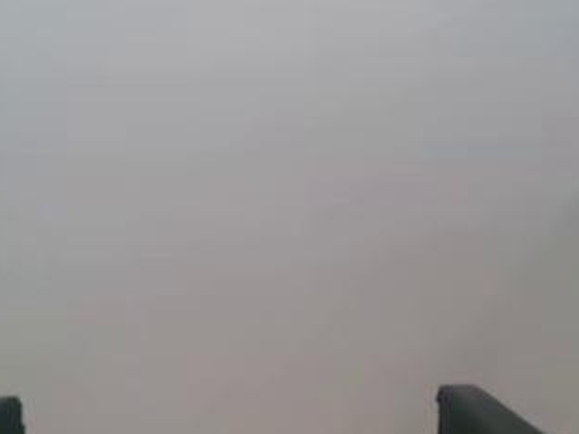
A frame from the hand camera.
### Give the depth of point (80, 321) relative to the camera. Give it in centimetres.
Its depth is about 47.7cm.

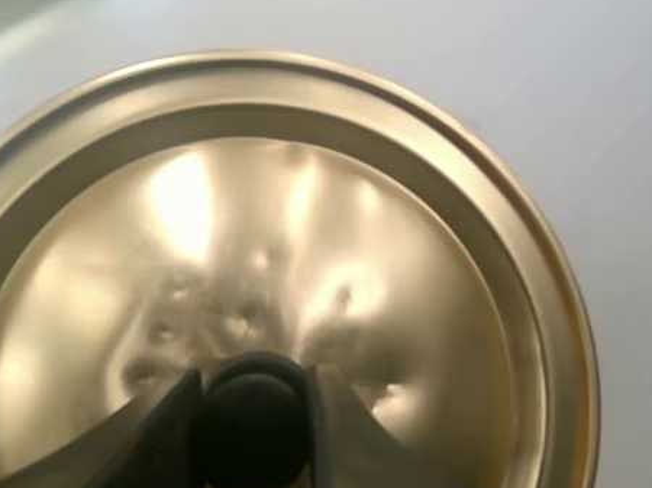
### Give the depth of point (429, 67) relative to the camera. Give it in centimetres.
Its depth is about 39.8cm.

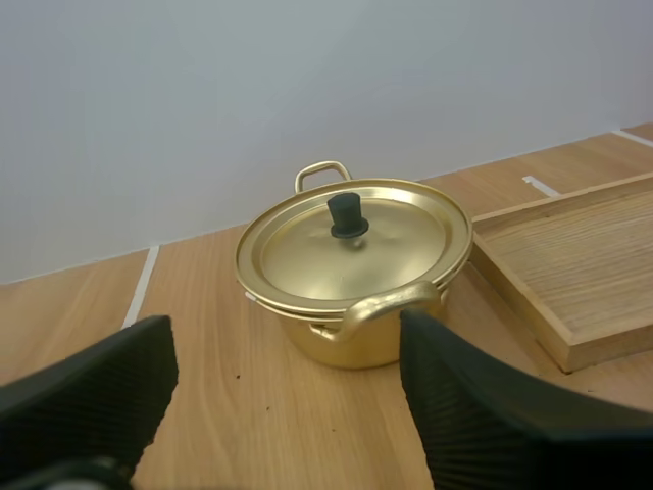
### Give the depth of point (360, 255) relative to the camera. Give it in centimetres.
Its depth is about 26.6cm.

